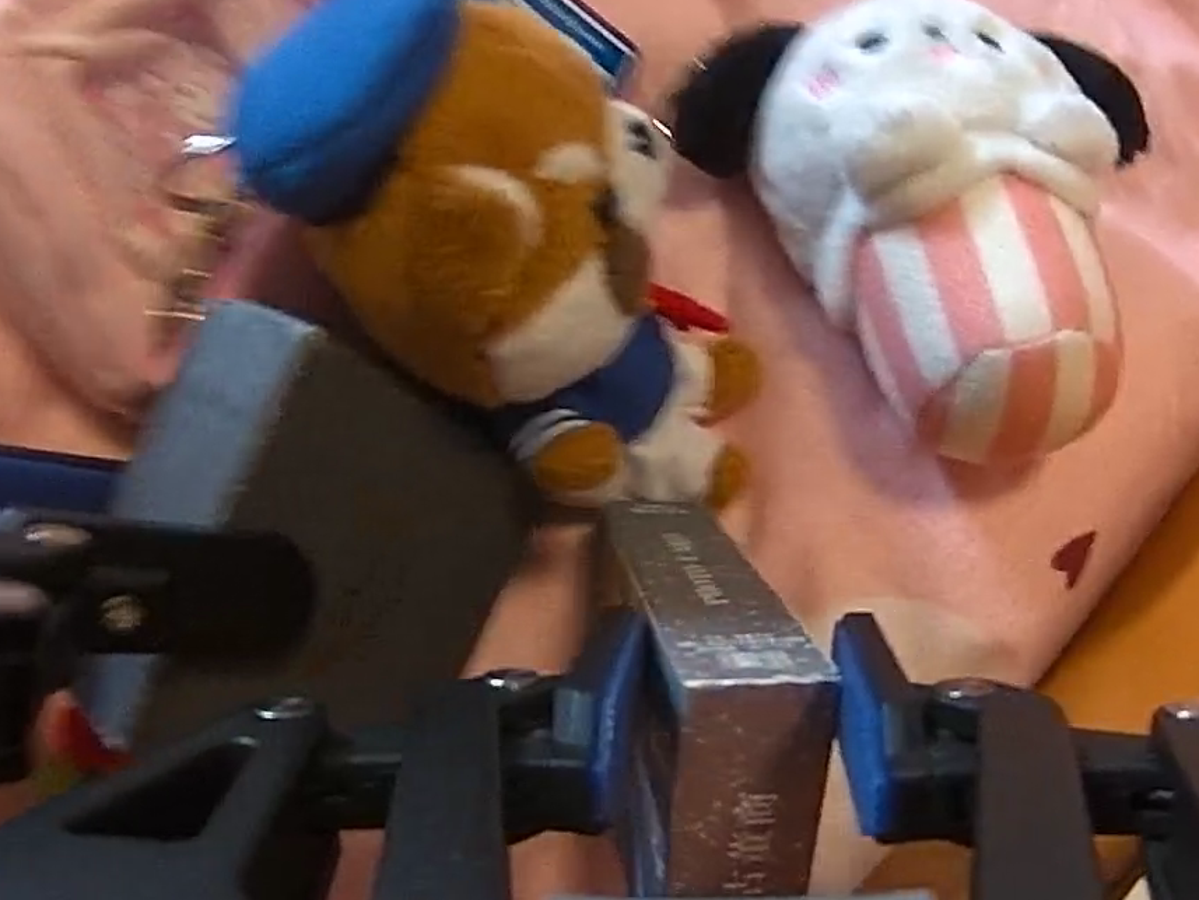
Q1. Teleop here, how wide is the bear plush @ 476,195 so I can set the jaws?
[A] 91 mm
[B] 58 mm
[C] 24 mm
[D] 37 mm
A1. [B]

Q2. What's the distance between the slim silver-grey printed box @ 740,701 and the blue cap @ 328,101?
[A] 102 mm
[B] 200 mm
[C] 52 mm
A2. [A]

